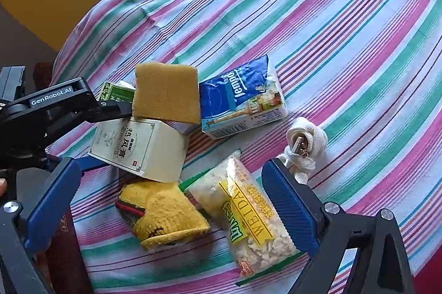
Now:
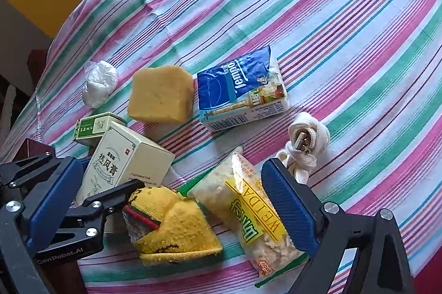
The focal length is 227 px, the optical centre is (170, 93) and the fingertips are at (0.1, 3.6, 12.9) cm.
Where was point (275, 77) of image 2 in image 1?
[272, 85]
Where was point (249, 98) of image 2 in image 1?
[247, 106]
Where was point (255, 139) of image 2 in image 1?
[254, 146]
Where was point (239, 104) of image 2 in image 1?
[239, 112]
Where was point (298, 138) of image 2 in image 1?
[295, 143]
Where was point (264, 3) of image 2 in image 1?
[262, 12]
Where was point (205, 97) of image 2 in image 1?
[207, 107]
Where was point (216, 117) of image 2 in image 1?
[217, 125]
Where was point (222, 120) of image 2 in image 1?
[223, 128]
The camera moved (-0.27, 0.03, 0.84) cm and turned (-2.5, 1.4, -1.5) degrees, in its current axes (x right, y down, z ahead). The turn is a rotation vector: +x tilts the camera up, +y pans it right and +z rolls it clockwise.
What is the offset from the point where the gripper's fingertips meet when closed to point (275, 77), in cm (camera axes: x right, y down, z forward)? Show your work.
Match in image 1: (272, 85)
Lens distortion: small
Without the rotation = (272, 85) rotated by (2.5, -1.4, 1.5) degrees = (266, 78)
Shift in x = 266 - 275 = -9 px, too small to triangulate
Depth ≈ 15.8 cm
Right of the camera ≈ 7.9 cm
Down from the camera ≈ -1.2 cm
Offset = (right, down, depth) - fingertips = (7.9, -1.2, 15.8) - (0.1, 3.6, 12.9) = (7.8, -4.8, 2.9) cm
Between the fingers? no
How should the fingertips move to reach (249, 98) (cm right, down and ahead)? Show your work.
Match in image 1: (247, 106)
Lens distortion: small
Without the rotation = (247, 106) rotated by (2.5, -1.4, 1.5) degrees = (241, 98)
Shift in x = 241 - 249 = -8 px, too small to triangulate
Depth ≈ 16.5 cm
Right of the camera ≈ 6.0 cm
Down from the camera ≈ 0.4 cm
Offset = (right, down, depth) - fingertips = (6.0, 0.4, 16.5) - (0.1, 3.6, 12.9) = (5.9, -3.2, 3.6) cm
Between the fingers? no
